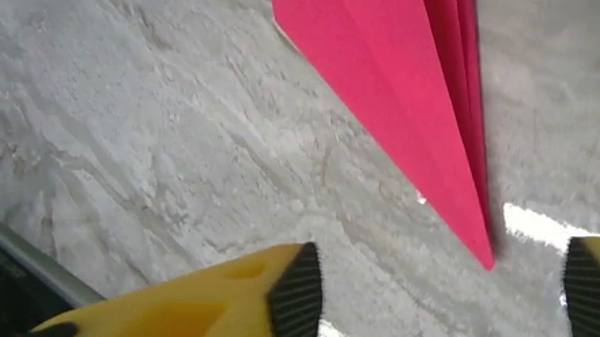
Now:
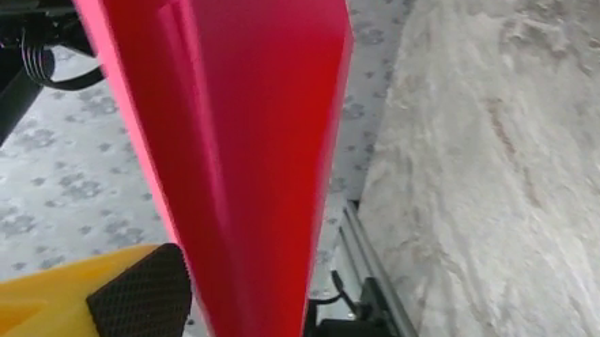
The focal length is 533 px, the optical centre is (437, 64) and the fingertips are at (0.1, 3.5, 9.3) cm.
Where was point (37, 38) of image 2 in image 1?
out of view
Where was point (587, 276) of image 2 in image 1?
[246, 105]
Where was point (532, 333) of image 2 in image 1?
[199, 193]
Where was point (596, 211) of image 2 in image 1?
[239, 28]
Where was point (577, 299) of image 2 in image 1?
[240, 134]
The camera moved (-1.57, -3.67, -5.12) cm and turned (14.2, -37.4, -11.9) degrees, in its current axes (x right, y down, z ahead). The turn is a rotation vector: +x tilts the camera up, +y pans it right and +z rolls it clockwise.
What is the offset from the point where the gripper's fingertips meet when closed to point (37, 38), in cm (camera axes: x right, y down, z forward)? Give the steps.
In image 1: out of view, so can't triangulate
Depth by eye ~ 25.1 cm
Right of the camera ~ -19.1 cm
Down from the camera ~ -1.2 cm
Offset = (right, down, depth) - fingertips = (-19.1, -1.2, 25.1) - (0.1, 3.5, 9.3) = (-19.2, -4.7, 15.8) cm
Between the fingers? no
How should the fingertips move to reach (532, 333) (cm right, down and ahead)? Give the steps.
In image 1: (199, 193)
Lens distortion: small, but the point shifts too little to triangulate reliably
Depth by eye ~ 31.5 cm
Right of the camera ~ 5.7 cm
Down from the camera ~ 16.1 cm
Offset = (right, down, depth) - fingertips = (5.7, 16.1, 31.5) - (0.1, 3.5, 9.3) = (5.6, 12.6, 22.2) cm
Between the fingers? no
